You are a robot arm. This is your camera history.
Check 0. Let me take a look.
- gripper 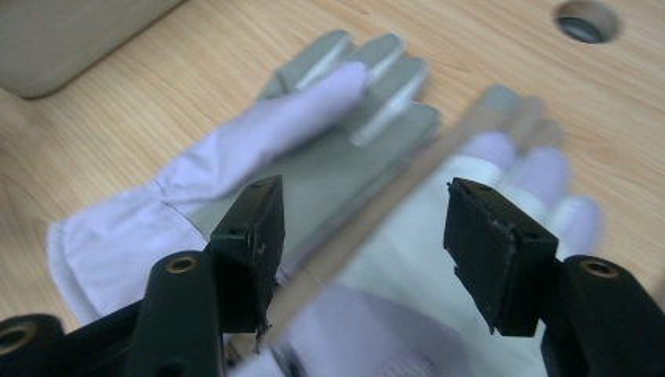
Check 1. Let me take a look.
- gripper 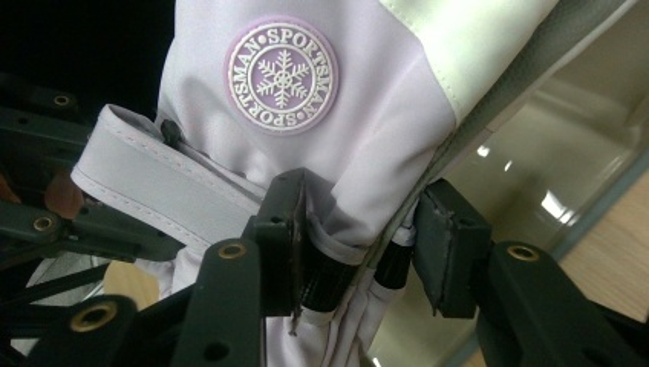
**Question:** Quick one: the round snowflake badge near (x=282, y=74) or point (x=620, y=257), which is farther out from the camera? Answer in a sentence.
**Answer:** Point (x=620, y=257) is more distant.

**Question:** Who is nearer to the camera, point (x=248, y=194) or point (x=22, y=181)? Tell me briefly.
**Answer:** point (x=248, y=194)

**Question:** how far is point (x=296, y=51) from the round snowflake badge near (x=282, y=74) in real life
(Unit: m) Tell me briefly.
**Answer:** Best guess: 0.007 m.

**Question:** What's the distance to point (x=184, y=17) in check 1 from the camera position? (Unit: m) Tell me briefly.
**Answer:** Close to 0.087 m.

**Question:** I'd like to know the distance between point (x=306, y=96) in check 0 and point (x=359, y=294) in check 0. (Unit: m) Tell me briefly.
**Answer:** Best guess: 0.105 m.

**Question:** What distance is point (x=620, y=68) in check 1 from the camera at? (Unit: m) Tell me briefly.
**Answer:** Somewhere near 0.192 m.

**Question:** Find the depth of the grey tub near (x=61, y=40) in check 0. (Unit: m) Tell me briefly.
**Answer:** 0.243 m or so.

